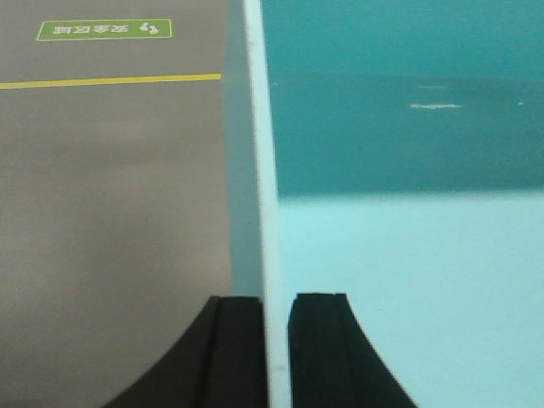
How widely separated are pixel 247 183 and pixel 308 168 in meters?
0.125

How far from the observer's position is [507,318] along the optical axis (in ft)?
0.712

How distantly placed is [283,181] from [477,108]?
0.618 feet

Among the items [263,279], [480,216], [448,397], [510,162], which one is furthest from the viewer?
[510,162]

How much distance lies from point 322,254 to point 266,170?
0.116m

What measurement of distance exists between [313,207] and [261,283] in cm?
13.8

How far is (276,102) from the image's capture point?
27.7cm

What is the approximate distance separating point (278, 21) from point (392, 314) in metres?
0.148

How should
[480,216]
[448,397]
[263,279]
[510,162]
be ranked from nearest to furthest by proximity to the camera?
[263,279]
[448,397]
[480,216]
[510,162]

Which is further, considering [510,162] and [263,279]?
[510,162]

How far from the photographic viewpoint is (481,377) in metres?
0.208

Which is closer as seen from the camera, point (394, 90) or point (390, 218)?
point (390, 218)

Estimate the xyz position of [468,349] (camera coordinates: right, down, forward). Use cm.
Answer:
(8.8, 6.5, 21.2)

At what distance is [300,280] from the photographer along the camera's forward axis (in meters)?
0.218

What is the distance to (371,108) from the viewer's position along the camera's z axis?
0.301 m

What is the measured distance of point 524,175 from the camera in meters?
0.303

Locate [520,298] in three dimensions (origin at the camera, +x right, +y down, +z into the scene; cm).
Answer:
(11.6, 4.4, 22.1)

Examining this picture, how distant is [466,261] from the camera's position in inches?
8.91

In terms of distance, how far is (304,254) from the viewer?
22.4 centimetres

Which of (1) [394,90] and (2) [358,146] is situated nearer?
(2) [358,146]

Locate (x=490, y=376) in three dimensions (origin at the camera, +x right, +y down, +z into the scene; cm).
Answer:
(9.5, 7.5, 20.8)

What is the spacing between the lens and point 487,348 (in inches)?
8.36

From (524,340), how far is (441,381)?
0.143 ft
